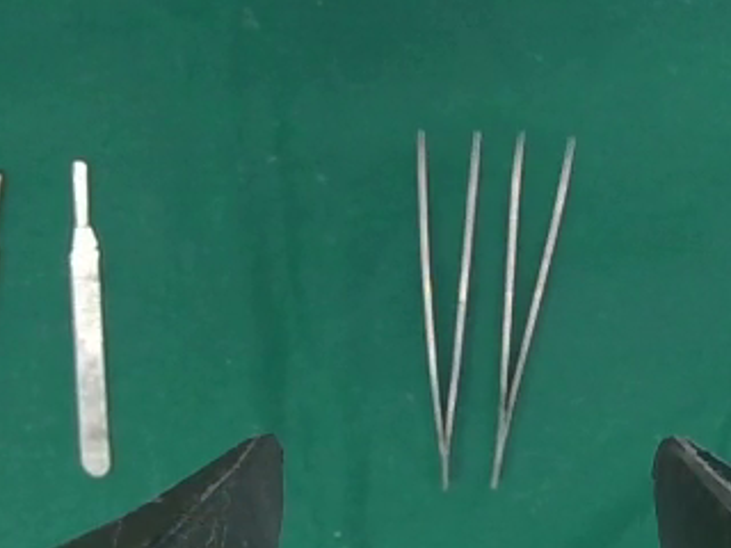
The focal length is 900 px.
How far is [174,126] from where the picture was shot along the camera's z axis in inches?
11.79

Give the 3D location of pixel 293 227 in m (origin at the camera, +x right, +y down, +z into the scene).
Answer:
(-0.023, -0.015, 0.306)

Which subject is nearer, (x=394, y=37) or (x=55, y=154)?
(x=394, y=37)

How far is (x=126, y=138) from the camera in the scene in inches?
11.96

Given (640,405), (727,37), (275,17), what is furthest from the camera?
(640,405)

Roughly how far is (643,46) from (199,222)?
15.3 cm

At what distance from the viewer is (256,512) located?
5.22 inches

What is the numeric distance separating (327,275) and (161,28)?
9.2cm

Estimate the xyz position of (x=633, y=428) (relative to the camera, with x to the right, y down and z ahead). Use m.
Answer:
(0.097, 0.056, 0.314)

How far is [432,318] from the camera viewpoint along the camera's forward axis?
30.9 cm

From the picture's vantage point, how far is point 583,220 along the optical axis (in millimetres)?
288

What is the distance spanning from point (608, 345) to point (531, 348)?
0.088ft

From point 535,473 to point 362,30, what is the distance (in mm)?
167

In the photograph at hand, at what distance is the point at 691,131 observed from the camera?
27.2 centimetres

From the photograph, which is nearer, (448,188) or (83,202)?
(448,188)

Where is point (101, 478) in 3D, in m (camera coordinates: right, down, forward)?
(-0.102, 0.080, 0.358)

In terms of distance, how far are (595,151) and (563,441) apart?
0.11 meters

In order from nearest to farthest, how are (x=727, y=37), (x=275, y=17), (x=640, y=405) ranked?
(x=727, y=37) → (x=275, y=17) → (x=640, y=405)

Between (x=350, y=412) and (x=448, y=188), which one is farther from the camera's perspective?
(x=350, y=412)

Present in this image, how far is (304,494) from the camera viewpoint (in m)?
0.35

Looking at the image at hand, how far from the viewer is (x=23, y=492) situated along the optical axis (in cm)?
36.6

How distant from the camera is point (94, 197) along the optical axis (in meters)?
0.31

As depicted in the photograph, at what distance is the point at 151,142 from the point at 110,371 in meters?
0.09
